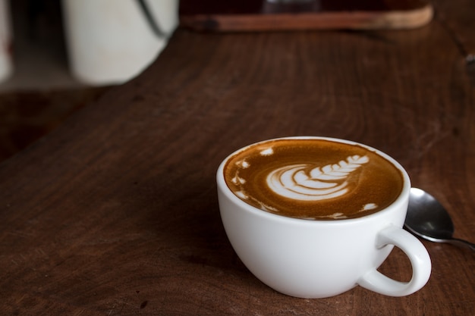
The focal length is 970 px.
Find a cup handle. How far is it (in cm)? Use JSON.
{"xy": [413, 257], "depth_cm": 48.4}
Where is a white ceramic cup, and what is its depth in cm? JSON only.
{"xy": [323, 246], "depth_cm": 49.3}
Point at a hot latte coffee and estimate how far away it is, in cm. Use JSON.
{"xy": [313, 179], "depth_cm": 54.2}
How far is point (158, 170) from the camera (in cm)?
66.2
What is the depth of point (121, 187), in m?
0.64
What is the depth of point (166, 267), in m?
0.55
